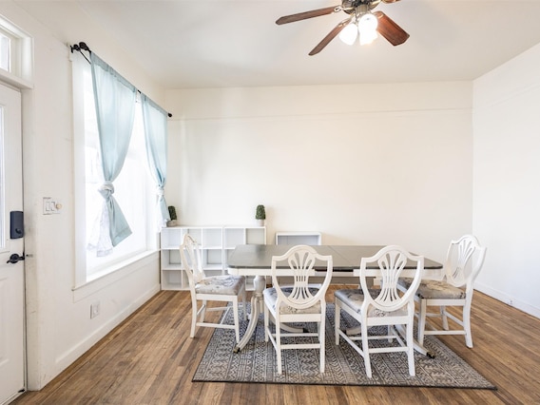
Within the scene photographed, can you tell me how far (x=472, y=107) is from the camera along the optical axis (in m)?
3.95

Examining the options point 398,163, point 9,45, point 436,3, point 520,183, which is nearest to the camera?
point 9,45

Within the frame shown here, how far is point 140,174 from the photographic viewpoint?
3.47 metres

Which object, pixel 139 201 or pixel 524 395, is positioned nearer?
pixel 524 395

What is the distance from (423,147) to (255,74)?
272 cm

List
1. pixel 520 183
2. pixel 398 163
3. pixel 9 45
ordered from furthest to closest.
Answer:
pixel 398 163 → pixel 520 183 → pixel 9 45

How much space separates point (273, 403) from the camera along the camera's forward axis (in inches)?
65.1

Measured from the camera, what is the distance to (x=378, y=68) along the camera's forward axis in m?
3.48

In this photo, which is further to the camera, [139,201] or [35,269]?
[139,201]

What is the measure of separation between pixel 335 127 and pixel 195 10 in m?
2.45

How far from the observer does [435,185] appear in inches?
157

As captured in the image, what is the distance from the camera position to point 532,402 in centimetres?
175

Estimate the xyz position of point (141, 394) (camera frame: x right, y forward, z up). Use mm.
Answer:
(-876, 1698, -1295)

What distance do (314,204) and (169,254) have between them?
2.31 meters

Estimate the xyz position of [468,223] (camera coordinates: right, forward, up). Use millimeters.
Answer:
(2920, 3968, -316)

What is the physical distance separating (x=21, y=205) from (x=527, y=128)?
501 cm

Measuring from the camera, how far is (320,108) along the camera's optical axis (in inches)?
156

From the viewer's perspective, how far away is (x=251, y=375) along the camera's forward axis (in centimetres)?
191

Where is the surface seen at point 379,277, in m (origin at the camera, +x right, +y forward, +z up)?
(0.88, 2.12, -0.60)

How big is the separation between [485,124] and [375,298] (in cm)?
324

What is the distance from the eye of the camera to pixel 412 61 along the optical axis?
3318 millimetres

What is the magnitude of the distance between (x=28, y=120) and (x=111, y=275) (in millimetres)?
1557

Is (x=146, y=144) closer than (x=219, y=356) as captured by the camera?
No
